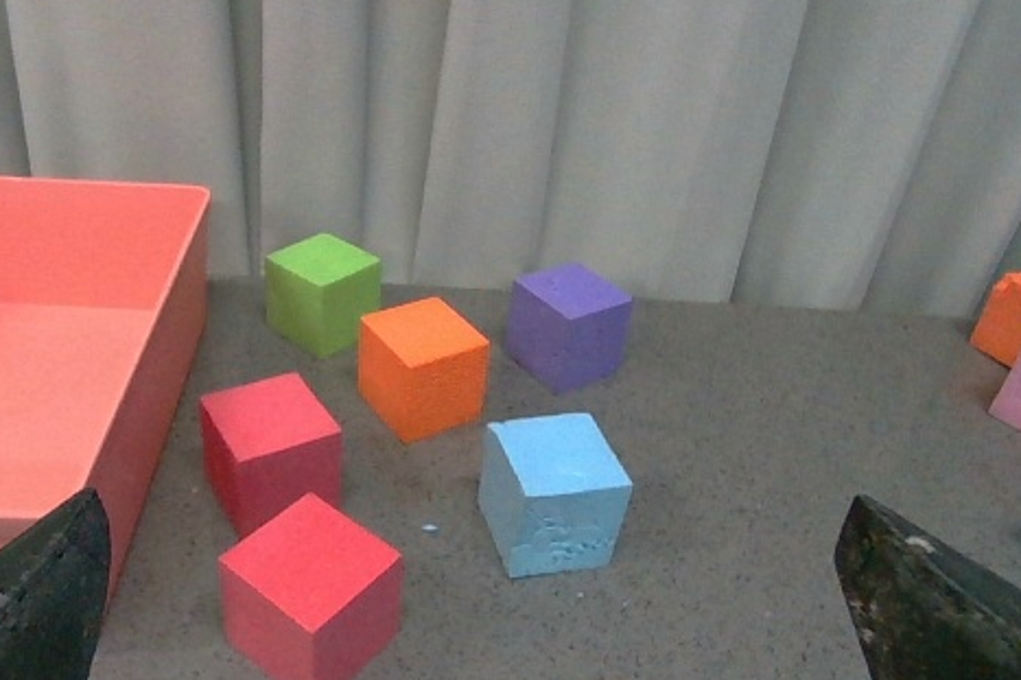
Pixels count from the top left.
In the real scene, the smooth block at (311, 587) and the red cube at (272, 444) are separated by 9.7 cm, point to point.
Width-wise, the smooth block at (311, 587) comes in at 8.0 cm.
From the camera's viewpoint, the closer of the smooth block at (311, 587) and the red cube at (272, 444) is the smooth block.
